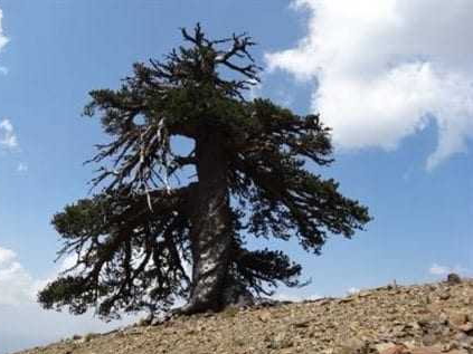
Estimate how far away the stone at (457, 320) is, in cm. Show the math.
Edge pixels: (448, 320), (469, 320)
True size ≈ 31.4 cm
Size in the image = 469 − 448 = 21 px
Focal length ≈ 620 px
Depth = focal length × true size ÷ size in the image = 620 × 31.4 ÷ 21 = 927.0 cm
